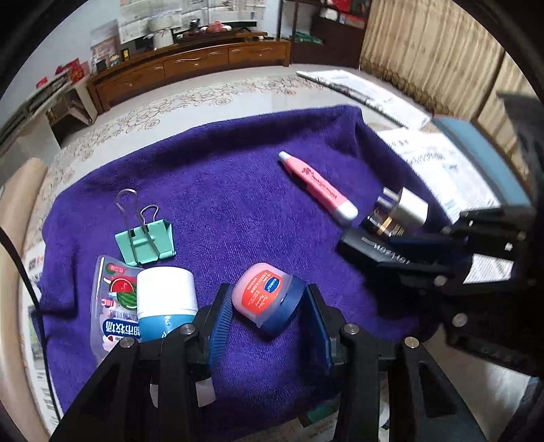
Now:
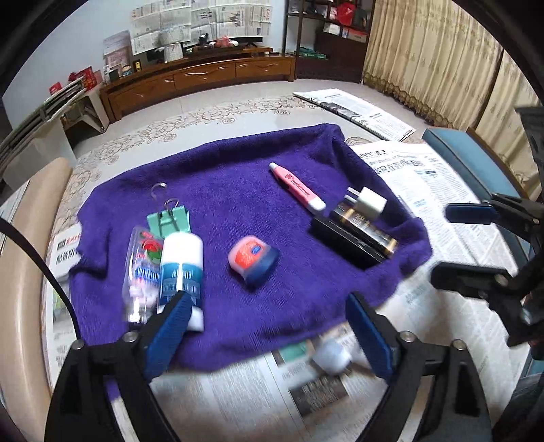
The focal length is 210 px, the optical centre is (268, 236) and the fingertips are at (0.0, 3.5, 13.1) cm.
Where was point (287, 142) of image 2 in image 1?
[298, 125]
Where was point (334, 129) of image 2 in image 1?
[356, 112]
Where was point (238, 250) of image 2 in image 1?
[246, 286]
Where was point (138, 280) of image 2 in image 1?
[108, 337]
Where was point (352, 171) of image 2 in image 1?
[384, 165]
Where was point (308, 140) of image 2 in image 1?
[324, 124]
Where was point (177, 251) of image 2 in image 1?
[158, 294]
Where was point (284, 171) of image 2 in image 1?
[300, 163]
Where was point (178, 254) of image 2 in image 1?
[159, 299]
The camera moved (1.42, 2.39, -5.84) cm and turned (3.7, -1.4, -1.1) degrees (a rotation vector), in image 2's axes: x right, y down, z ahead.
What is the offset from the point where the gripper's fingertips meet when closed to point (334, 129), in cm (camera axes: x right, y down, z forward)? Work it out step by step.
Match in image 1: (356, 112)
Lens distortion: too large to triangulate
Depth by eye: about 24.8 cm
Right of the camera: about 9.0 cm
Down from the camera: about -14.6 cm
Offset = (right, down, depth) - fingertips = (9.0, -14.6, 24.8) - (0.0, 3.5, 13.1) = (9.0, -18.1, 11.7) cm
Would closing now pinch that exact spot? no
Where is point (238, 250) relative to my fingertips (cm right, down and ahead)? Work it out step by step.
Match in image 1: (246, 286)
Lens distortion: small
Corrected for the turn = (246, 286) rotated by (-3.7, 1.4, 1.1) degrees = (250, 300)
Parallax in y = 300 - 250 = 50 px
Pixels from centre = 300 - 236 = 64 px
Depth = (focal length * move down - pixels from centre * move ahead) / parallax = (210 * 2.39 - 64 * (-5.84)) / 50 = (501.9 - (-373.76)) / 50 = 875.66 / 50 = 17.5 cm
Right of the camera = (x - centre x) * depth / focal length = (238 - 268) * 17.5 / 210 = -2.5 cm
Down from the camera = (y - centre y) * depth / focal length = (250 - 236) * 17.5 / 210 = 1.2 cm
Offset = (right, down, depth) - fingertips = (-2.5, 1.2, 17.5) - (0.0, 3.5, 13.1) = (-2.5, -2.3, 4.4) cm
Would closing now pinch that exact spot? no
